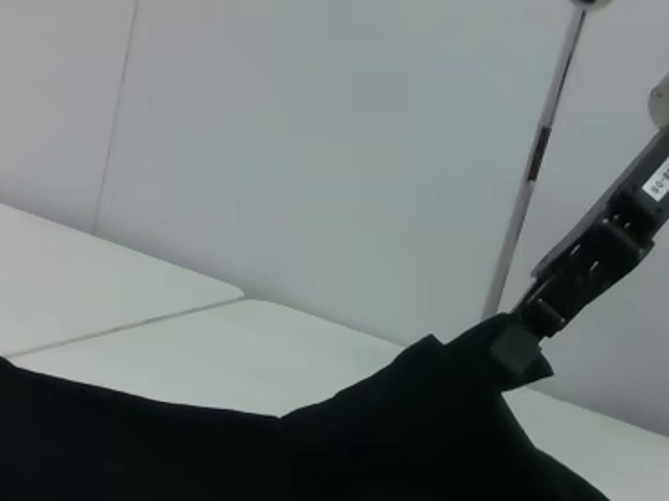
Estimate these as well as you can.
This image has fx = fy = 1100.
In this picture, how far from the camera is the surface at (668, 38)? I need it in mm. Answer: about 798 millimetres
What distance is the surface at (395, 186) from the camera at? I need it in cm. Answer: about 87.5 centimetres
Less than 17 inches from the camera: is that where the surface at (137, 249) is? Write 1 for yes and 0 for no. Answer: 0
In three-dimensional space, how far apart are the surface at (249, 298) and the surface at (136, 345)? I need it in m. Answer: about 0.231 metres
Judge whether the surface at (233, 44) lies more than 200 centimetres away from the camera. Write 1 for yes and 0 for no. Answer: 0
